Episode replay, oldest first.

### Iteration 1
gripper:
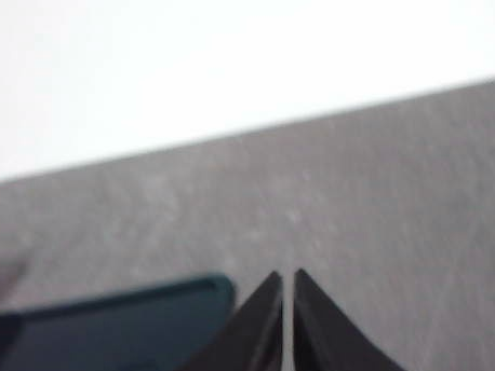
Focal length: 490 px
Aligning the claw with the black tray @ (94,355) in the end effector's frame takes 6 inches to the left and 8 inches down.
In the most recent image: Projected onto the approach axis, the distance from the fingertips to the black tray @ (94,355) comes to 8 inches.

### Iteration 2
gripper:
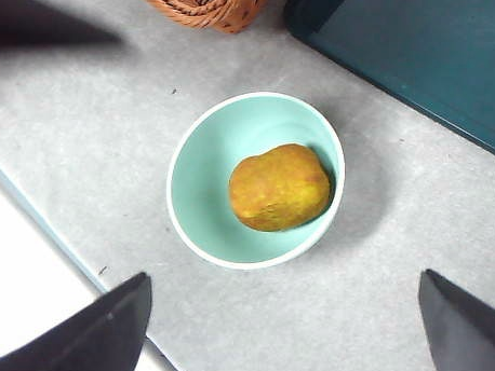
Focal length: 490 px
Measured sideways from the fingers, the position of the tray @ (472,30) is 5 inches to the right.

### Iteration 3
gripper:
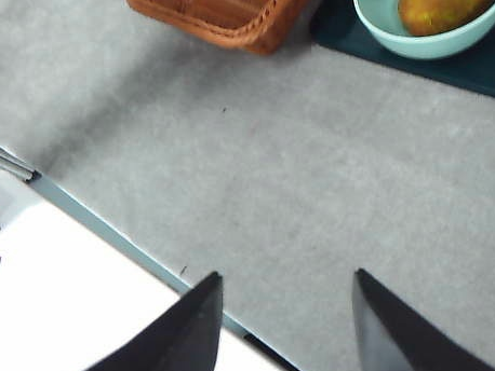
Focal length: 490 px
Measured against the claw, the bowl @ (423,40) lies right.
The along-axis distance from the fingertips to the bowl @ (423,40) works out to 11 inches.

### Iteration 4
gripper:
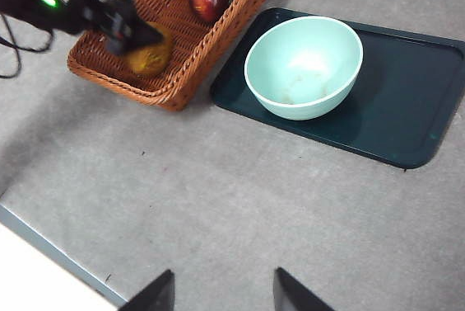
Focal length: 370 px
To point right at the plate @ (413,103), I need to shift 8 inches to the right and 1 inch up.
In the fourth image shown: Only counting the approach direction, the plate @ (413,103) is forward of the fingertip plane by 11 inches.
